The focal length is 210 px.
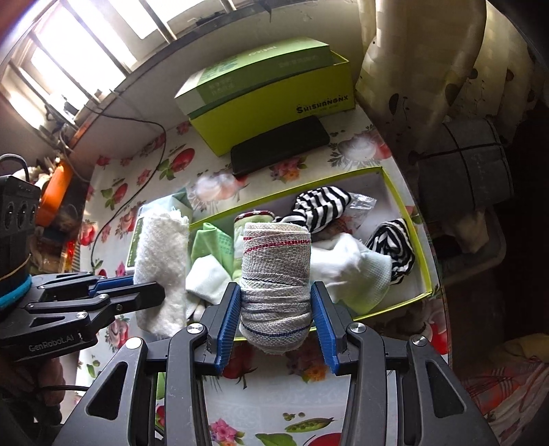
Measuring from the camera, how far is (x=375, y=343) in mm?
65

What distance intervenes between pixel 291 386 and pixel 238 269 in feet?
0.483

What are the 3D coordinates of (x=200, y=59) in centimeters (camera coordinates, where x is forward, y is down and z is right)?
(31.5, -37.2, -15.8)

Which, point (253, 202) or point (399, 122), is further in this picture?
point (399, 122)

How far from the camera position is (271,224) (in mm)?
118

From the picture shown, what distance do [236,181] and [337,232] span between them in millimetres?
193

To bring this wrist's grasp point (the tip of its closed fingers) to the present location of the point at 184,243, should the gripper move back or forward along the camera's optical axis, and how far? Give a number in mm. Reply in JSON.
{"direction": "forward", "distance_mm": 25}

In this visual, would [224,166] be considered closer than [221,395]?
No

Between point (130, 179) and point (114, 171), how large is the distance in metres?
0.115

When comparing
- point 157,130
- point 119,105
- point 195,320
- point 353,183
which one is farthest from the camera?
point 157,130

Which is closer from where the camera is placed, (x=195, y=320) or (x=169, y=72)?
(x=195, y=320)

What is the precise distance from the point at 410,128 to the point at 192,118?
394 mm

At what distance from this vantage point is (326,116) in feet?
1.061

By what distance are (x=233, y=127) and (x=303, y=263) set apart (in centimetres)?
29.1

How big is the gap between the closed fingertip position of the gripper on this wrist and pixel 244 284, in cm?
2.2

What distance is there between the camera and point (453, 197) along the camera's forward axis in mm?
360

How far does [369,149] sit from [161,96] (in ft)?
1.566

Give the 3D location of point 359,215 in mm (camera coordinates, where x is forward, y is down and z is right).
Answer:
(211, -19, 91)

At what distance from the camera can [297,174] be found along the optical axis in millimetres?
291

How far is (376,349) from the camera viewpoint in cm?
6.2

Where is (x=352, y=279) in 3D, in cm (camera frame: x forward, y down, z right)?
(16.5, 3.9, 6.5)

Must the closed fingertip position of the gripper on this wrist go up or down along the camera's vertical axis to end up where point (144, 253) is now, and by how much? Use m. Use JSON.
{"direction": "up", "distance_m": 0.021}

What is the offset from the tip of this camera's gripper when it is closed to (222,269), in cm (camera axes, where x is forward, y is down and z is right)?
(10.2, 0.5, -6.0)

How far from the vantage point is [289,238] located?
4.54 inches

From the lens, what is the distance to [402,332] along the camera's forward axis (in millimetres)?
172

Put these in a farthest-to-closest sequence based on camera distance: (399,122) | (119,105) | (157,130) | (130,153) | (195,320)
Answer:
1. (130,153)
2. (157,130)
3. (119,105)
4. (399,122)
5. (195,320)

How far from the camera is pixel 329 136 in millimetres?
302
